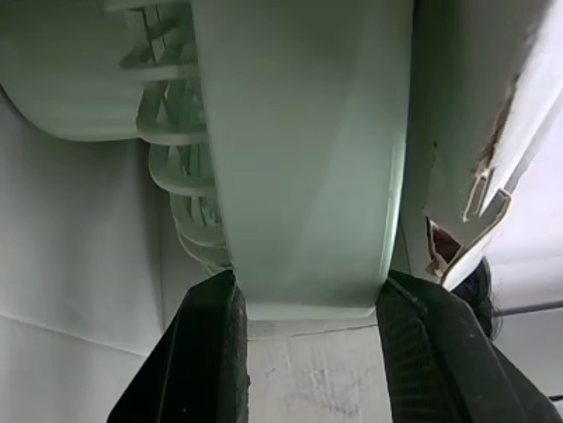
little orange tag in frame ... no
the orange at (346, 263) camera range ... no orange in view
pale green fan position in the image ... (301, 129)
